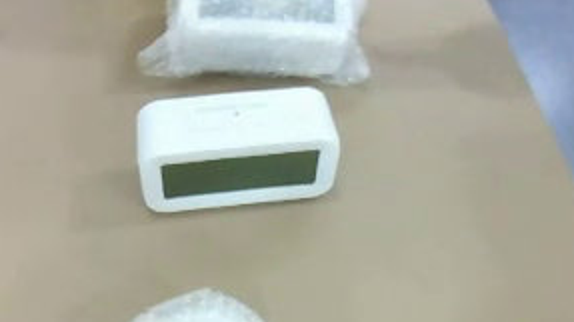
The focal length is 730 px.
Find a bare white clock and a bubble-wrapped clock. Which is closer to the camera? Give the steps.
Bare white clock: at (239, 149), depth ≈ 47.0 cm
Bubble-wrapped clock: at (255, 21), depth ≈ 54.3 cm
Comparison: 47.0 < 54.3
Closer: bare white clock
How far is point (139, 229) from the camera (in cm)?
51.5
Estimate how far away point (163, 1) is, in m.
0.626
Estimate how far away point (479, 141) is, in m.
0.576
